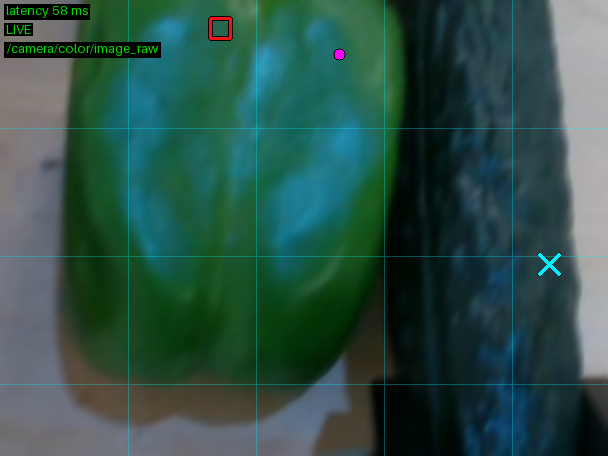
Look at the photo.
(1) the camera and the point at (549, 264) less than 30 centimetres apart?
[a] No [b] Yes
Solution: [b] Yes
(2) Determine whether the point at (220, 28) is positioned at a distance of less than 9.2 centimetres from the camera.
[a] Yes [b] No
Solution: [b] No
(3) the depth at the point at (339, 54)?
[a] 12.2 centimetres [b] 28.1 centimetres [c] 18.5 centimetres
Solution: [c] 18.5 centimetres
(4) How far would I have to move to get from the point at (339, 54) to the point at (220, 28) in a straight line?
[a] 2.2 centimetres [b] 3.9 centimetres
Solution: [a] 2.2 centimetres
